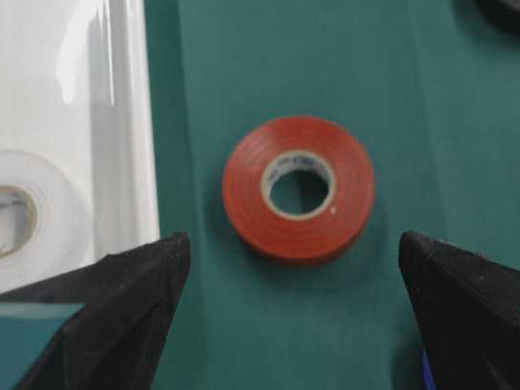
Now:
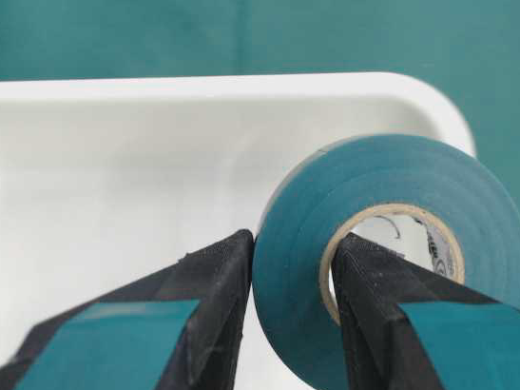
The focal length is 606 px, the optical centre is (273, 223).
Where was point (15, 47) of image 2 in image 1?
out of view
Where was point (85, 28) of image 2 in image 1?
out of view
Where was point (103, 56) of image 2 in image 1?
out of view
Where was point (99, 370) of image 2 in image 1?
on the gripper
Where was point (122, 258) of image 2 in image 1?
out of view
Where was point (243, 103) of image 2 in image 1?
out of view
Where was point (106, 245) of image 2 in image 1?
out of view
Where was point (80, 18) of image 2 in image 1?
out of view
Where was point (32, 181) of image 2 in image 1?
out of view
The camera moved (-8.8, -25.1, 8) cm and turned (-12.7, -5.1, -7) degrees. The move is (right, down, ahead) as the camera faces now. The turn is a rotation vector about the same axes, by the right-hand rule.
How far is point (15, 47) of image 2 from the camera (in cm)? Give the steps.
In image 1: out of view, so can't triangulate
Estimated depth: about 27.6 cm
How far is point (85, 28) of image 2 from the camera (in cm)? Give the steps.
In image 1: out of view, so can't triangulate
Estimated depth: about 27.4 cm
